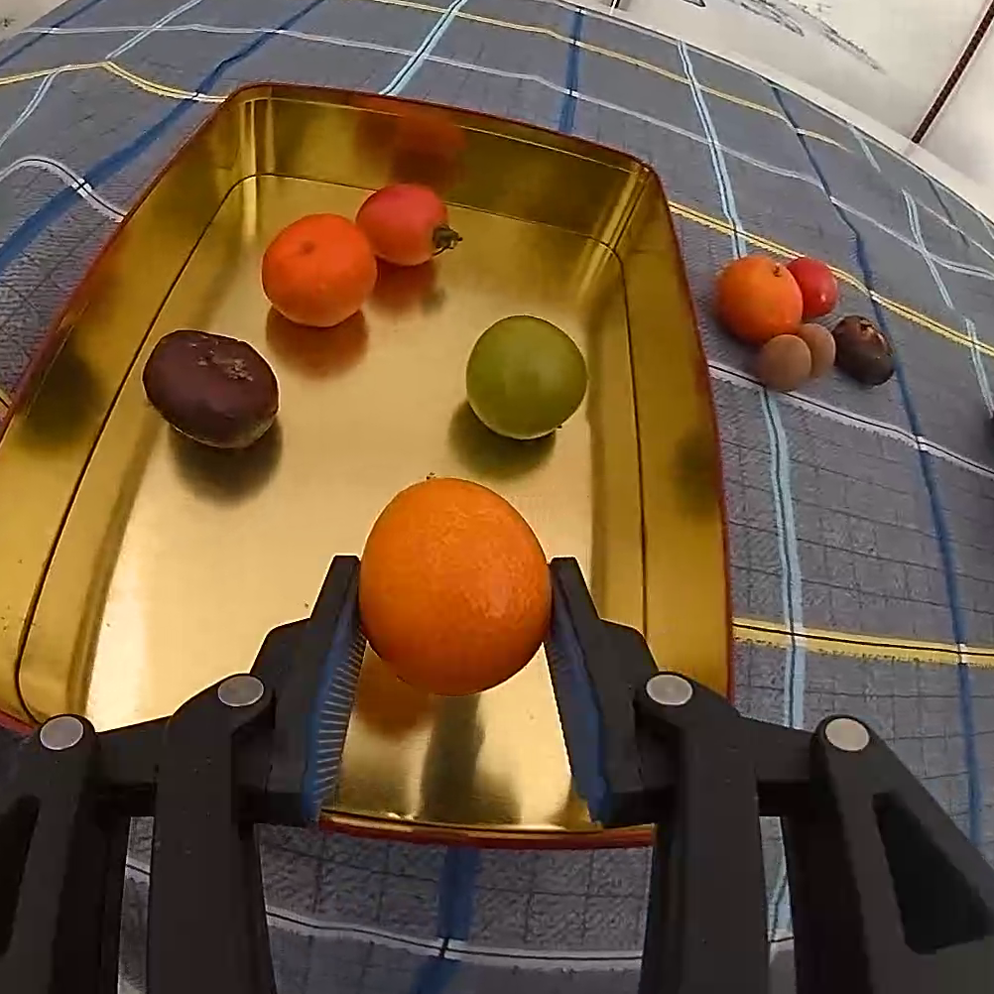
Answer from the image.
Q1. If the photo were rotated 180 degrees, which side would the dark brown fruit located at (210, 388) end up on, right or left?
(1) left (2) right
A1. (2) right

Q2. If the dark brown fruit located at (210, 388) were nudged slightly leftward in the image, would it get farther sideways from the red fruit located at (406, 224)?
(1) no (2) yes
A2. (2) yes

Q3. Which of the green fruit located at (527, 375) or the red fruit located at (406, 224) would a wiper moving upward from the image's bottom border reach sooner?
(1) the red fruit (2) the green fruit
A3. (2) the green fruit

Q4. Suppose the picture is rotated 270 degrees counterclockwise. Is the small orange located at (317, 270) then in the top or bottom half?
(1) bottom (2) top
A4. (2) top

